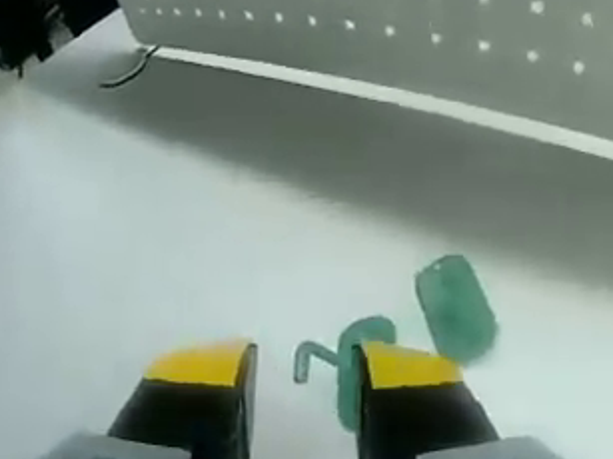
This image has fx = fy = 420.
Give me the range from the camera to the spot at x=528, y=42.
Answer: 0.165 metres
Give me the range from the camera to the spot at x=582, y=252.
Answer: 0.160 metres
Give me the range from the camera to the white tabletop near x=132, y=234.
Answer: 0.220 metres
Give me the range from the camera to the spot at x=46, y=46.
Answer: 0.635 metres
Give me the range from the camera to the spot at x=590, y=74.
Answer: 0.158 metres
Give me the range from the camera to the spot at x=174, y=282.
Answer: 0.196 metres
